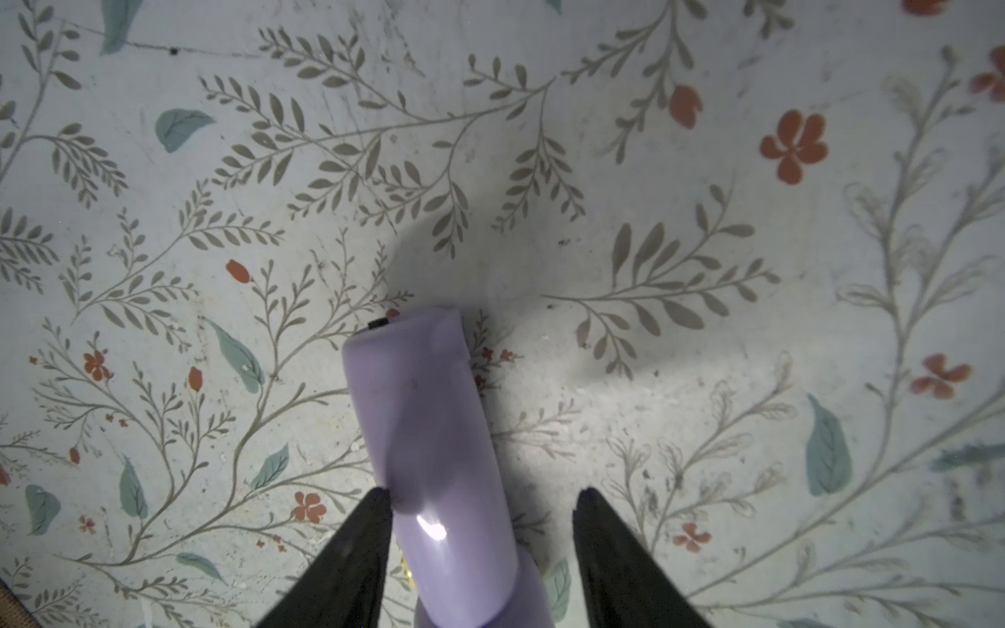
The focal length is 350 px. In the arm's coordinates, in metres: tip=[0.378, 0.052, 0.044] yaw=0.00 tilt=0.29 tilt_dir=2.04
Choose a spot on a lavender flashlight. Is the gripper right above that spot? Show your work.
Lavender flashlight: pixel (413, 391)
Where the gripper would land: (504, 434)
Offset right in the image ≈ -0.023 m
Offset up in the image ≈ 0.027 m
Image right, in the arm's axes = (cos(yaw), sin(yaw)) = (cos(0.00), sin(0.00)) = (1.000, 0.000)
Image up, in the arm's axes = (-sin(yaw), cos(yaw)) = (0.000, 1.000)
Move = offset right · image right + offset up · image up = -0.023 · (1.000, 0.000) + 0.027 · (0.000, 1.000) = (-0.023, 0.027) m
Goal = tip + move = (0.378, 0.052) + (-0.023, 0.027) = (0.355, 0.079) m
Length of the move = √((-0.023)² + 0.027²) = 0.035 m
Lined up (within 0.02 m)? 0.035 ≥ 0.02, so no
